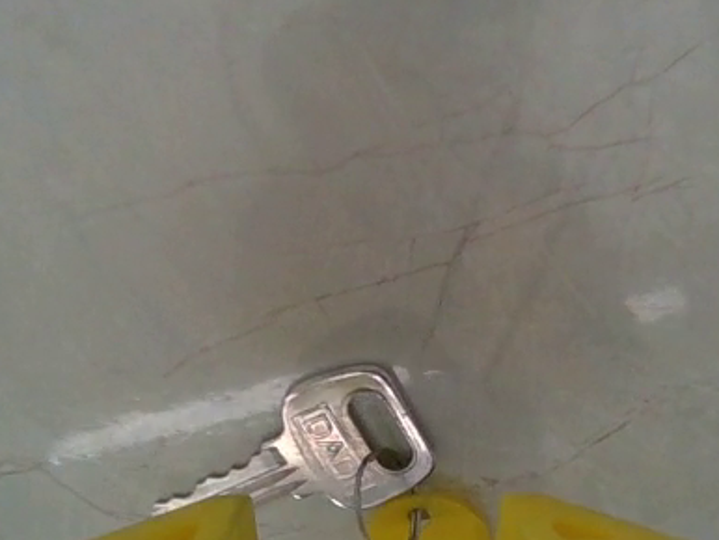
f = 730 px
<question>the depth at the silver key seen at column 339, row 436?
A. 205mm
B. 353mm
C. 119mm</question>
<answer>C</answer>
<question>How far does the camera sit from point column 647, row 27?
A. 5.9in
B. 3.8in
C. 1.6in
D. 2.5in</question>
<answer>B</answer>
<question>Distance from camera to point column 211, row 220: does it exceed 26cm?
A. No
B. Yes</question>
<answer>A</answer>
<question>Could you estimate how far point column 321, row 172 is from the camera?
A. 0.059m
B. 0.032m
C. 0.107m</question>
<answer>C</answer>
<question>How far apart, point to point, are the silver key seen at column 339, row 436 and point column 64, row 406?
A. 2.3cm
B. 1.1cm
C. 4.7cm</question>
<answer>C</answer>
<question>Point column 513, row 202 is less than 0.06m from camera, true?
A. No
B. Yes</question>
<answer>A</answer>
